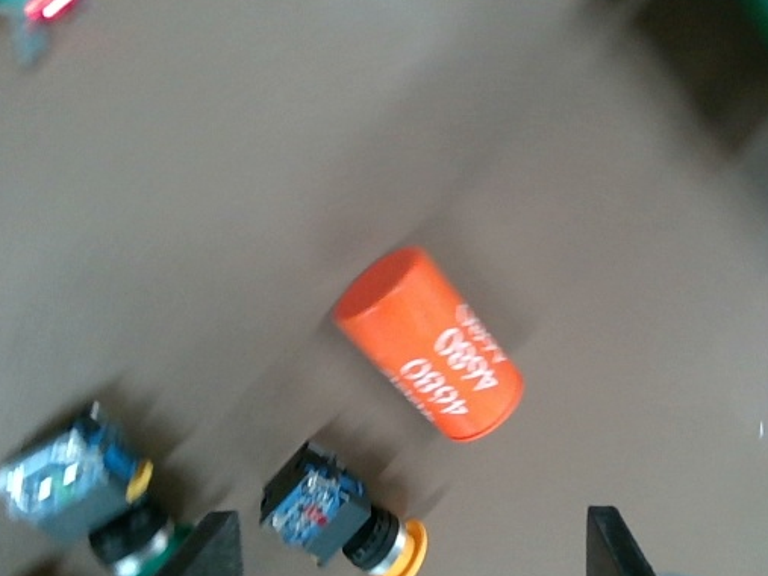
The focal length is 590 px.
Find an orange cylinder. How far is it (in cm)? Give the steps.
Position in the image: (432, 343)
Edges: (364, 272), (507, 418)
Size in the image = √((507 − 364)² + (418 − 272)²) = 204 px
True size ≈ 9.0 cm
Distance = focal length × true size ÷ size in the image = 590 × 9.0 ÷ 204 = 26.0 cm
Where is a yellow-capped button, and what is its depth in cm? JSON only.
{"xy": [341, 520], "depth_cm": 26.8}
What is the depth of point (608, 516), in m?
0.141
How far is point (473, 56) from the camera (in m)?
0.251
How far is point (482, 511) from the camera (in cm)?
32.5
